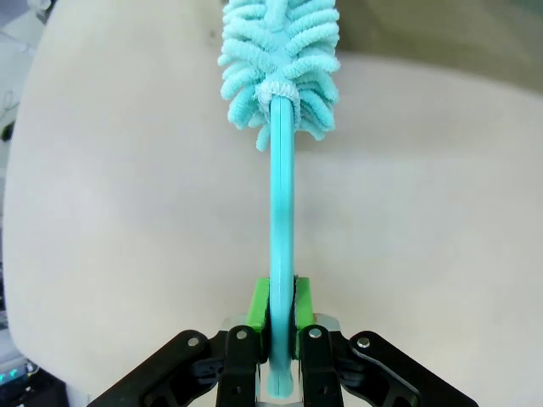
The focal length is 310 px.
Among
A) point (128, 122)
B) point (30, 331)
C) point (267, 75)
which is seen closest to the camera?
point (267, 75)

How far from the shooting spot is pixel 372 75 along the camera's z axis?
24.9cm

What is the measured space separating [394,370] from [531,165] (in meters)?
0.268

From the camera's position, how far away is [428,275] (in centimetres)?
23.7

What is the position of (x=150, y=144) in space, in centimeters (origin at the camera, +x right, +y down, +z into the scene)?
(-12.2, -6.3, 28.1)

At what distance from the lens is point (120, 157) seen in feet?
0.939

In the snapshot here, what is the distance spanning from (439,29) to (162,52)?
0.287m

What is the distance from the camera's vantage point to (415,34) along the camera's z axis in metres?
0.243

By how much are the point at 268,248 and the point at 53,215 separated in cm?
26.5

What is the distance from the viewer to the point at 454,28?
236 millimetres

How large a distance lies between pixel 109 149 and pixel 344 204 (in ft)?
0.794

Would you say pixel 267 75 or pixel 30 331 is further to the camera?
pixel 30 331

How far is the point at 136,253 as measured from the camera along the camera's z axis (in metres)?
0.280

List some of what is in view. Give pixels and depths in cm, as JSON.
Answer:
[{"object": "teal fluffy duster", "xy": [279, 58], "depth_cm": 12.9}]

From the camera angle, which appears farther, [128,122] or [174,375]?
[128,122]

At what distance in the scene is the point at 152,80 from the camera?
28.3 centimetres

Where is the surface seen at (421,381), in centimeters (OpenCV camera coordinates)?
(4.5, 5.3, 7.7)

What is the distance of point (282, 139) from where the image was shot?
5.09 inches
